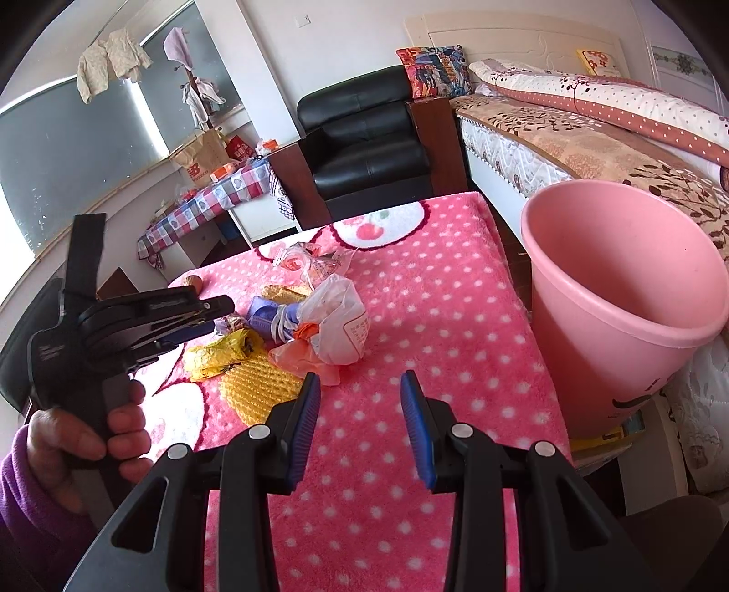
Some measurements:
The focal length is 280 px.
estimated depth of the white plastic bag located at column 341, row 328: 17.1 centimetres
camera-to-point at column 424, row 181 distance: 122.7 centimetres
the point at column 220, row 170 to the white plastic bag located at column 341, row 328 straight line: 183.5 centimetres
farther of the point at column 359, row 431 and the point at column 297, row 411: the point at column 359, row 431
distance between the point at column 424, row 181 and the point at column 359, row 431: 130.2 centimetres
